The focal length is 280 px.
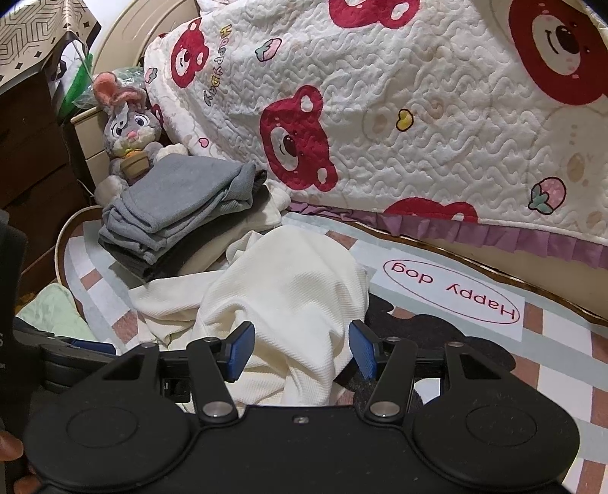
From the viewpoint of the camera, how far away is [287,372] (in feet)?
0.962

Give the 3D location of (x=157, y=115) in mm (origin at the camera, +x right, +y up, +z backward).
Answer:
(-493, 506, -780)

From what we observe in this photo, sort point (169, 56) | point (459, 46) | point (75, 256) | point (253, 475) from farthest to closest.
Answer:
point (169, 56) > point (75, 256) > point (459, 46) > point (253, 475)

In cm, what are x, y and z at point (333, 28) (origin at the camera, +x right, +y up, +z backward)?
(6.0, 44.4, -39.6)

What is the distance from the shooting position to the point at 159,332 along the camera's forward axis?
1.346ft

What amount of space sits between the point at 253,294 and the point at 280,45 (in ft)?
1.725

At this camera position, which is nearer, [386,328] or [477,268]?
[386,328]

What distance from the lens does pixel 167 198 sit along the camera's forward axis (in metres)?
0.454

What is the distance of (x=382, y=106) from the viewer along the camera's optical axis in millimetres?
431

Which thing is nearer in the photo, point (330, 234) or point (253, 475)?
point (253, 475)

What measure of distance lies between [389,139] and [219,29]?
0.562 m

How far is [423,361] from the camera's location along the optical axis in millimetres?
84

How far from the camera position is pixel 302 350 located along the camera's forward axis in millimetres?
275

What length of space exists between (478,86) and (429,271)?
0.342 m

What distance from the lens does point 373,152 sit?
50.3 centimetres

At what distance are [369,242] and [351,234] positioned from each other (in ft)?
0.149

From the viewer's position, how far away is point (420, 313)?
1.378ft
